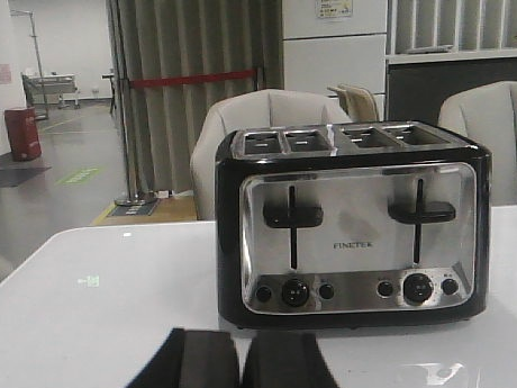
Prompt: Check whether the width of the toaster at pixel (351, 225) is under 16 inches. (Y/N)
Response: Y

